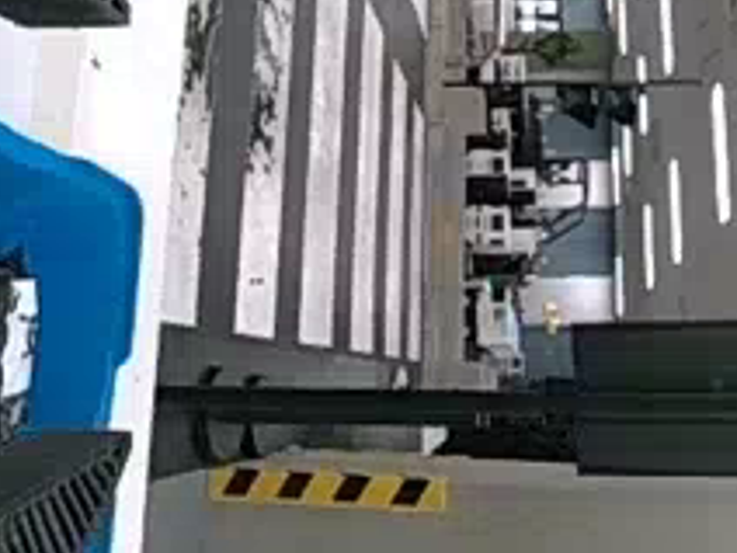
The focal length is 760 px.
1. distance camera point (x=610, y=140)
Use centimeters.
977.7 centimeters
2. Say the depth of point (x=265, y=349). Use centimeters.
311.1 centimeters
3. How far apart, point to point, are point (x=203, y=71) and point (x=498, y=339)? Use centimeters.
761.7 centimeters
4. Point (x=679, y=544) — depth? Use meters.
2.209 meters
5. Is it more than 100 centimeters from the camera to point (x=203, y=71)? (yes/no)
Yes
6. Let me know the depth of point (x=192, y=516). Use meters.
2.479 meters
